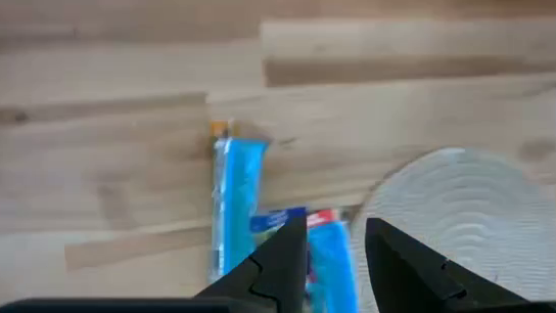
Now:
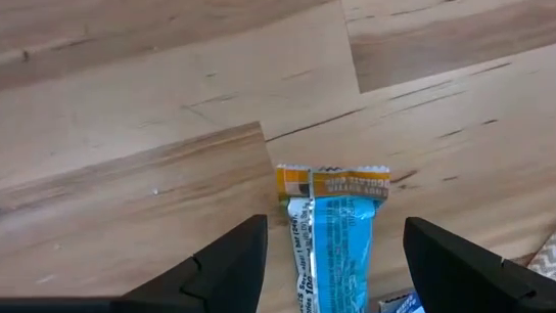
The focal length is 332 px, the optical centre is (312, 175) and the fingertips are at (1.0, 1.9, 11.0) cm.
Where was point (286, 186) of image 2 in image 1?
[215, 132]
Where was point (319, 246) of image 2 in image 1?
[228, 164]
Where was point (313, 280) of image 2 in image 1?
[222, 185]
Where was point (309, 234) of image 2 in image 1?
[223, 156]
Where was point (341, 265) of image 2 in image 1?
[240, 177]
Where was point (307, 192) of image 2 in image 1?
[226, 135]
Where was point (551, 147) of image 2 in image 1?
[373, 139]
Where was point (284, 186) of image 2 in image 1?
[214, 131]
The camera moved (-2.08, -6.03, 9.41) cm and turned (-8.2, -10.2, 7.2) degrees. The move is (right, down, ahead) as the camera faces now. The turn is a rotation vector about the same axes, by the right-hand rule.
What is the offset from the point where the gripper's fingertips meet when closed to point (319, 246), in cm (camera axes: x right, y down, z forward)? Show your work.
Same point in image 1: (228, 164)
Lens distortion: small
Corrected for the turn = (228, 164) rotated by (8.2, 10.2, -7.2) degrees = (284, 124)
Disparity in y = 124 - 246 = -122 px
Pixels from centre = 124 - 175 = -51 px
Depth = (focal length * move down - pixels from centre * move ahead) / disparity = (332 * (-6.03) - (-51) * 9.41) / (-122) = (-2001.96 - (-479.91)) / (-122) = -1522.05 / (-122) = 12.5 cm
Right of the camera = (x - centre x) * depth / focal length = (319 - 312) * 12.5 / 332 = 0.3 cm
Down from the camera = (y - centre y) * depth / focal length = (246 - 175) * 12.5 / 332 = 2.7 cm
Offset = (right, down, depth) - fingertips = (0.3, 2.7, 12.5) - (1.0, 1.9, 11.0) = (-0.7, 0.8, 1.5) cm
Between the fingers? maybe
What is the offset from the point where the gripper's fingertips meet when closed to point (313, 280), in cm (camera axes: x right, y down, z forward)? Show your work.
Same point in image 1: (222, 185)
Lens distortion: small
Corrected for the turn = (222, 185) rotated by (8.2, 10.2, -7.2) degrees = (282, 145)
Disparity in y = 145 - 280 = -135 px
Pixels from centre = 145 - 175 = -30 px
Depth = (focal length * move down - pixels from centre * move ahead) / disparity = (332 * (-6.03) - (-30) * 9.41) / (-135) = (-2001.96 - (-282.3)) / (-135) = -1719.66 / (-135) = 12.7 cm
Right of the camera = (x - centre x) * depth / focal length = (313 - 312) * 12.7 / 332 = 0.0 cm
Down from the camera = (y - centre y) * depth / focal length = (280 - 175) * 12.7 / 332 = 4.0 cm
Offset = (right, down, depth) - fingertips = (0.0, 4.0, 12.7) - (1.0, 1.9, 11.0) = (-1.0, 2.1, 1.7) cm
Between the fingers? no
